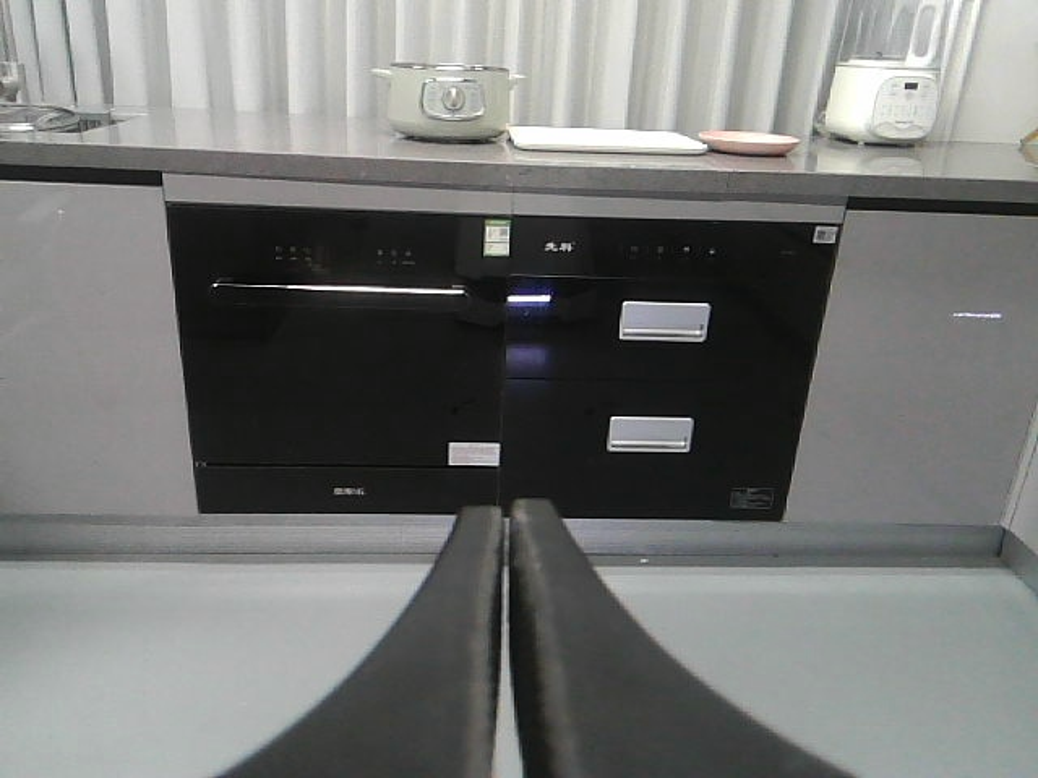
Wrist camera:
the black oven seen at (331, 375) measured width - 0.57 m
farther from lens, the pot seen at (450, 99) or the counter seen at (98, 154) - The pot
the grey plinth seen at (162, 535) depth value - 1.59 m
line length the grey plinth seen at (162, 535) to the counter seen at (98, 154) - 0.73 m
